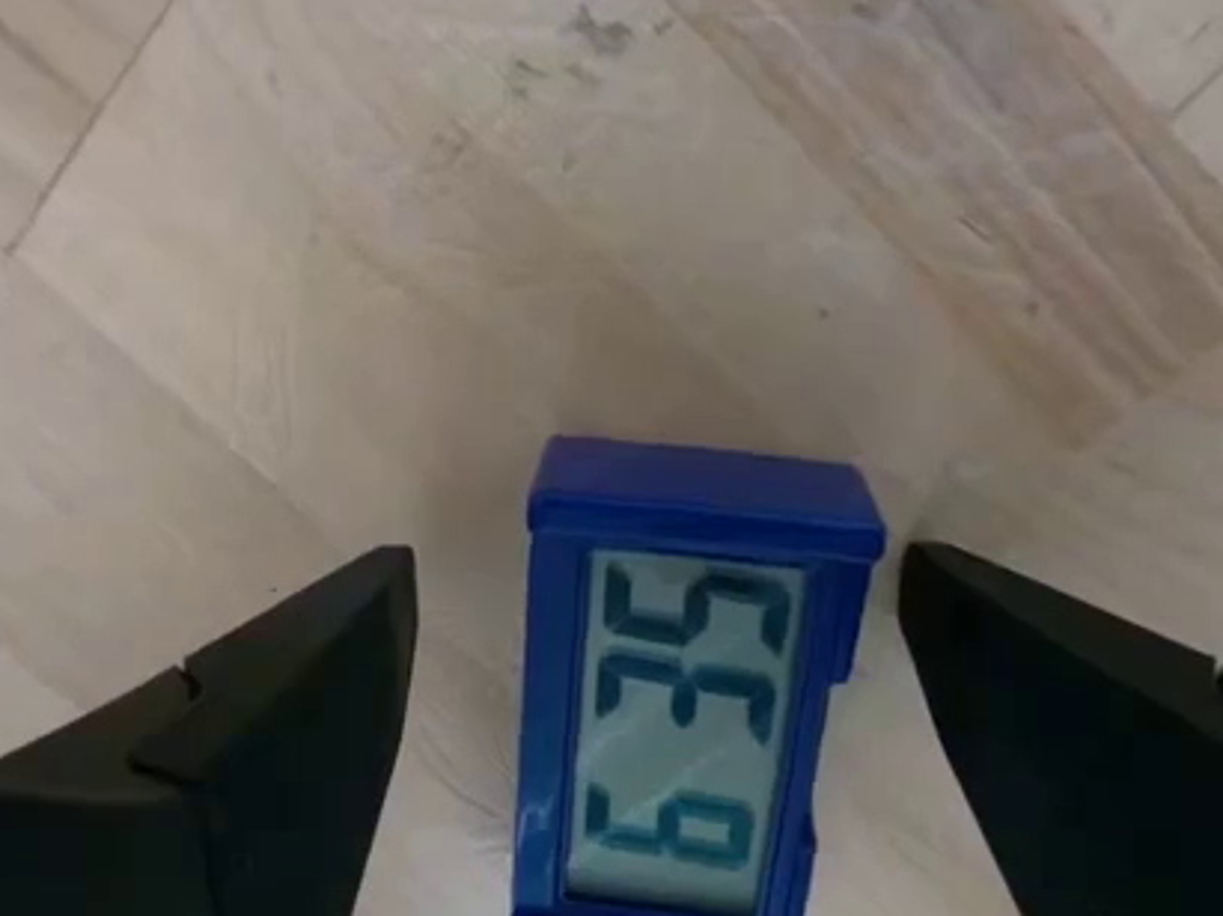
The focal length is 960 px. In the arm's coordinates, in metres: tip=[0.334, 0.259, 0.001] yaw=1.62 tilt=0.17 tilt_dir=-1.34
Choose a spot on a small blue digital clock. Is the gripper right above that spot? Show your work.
Small blue digital clock: pixel (697, 682)
Where the gripper would land: (658, 579)
Offset right in the image ≈ 0.005 m
Offset up in the image ≈ -0.001 m
Image right, in the arm's axes = (cos(yaw), sin(yaw)) = (cos(1.62), sin(1.62)) = (-0.049, 0.999)
Image up, in the arm's axes = (-sin(yaw), cos(yaw)) = (-0.999, -0.049)
Move = offset right × image right + offset up × image up = 0.005 × (-0.049, 0.999) + (-0.001) × (-0.999, -0.049) = (0.001, 0.005) m
Goal = tip + move = (0.334, 0.259) + (0.001, 0.005) = (0.335, 0.264) m
Length of the move = √(0.001² + 0.005²) = 0.005 m
Lined up (within 0.02 m)? 0.005 < 0.02, so yes
